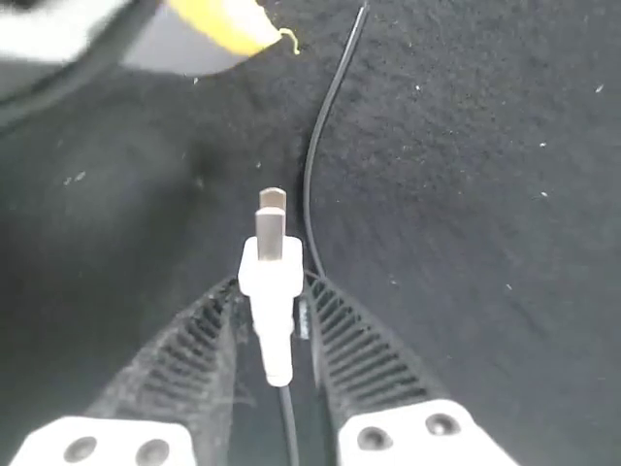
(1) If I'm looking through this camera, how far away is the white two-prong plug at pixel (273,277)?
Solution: 11.6cm
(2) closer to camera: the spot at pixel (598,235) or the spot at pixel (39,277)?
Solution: The spot at pixel (39,277)
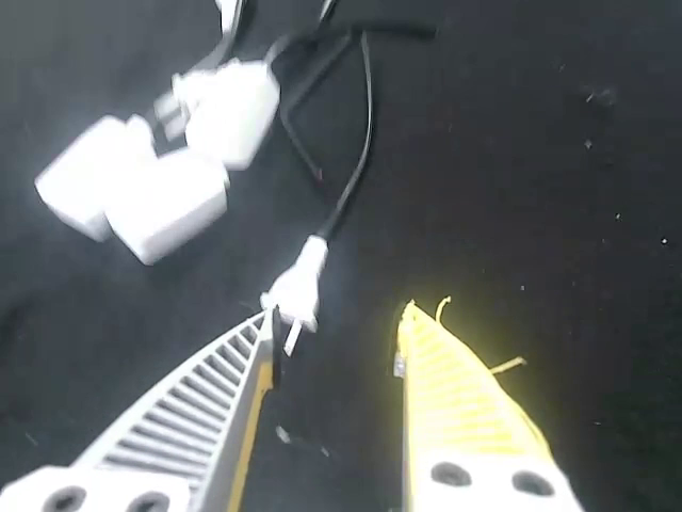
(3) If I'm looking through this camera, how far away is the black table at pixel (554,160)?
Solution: 25.6cm
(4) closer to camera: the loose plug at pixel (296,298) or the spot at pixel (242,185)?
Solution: The loose plug at pixel (296,298)
